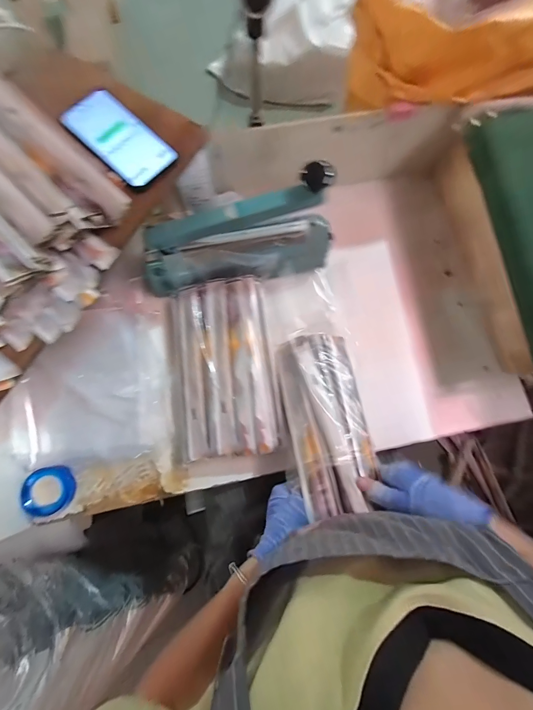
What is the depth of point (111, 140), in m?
0.431
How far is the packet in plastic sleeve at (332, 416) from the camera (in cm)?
44.7
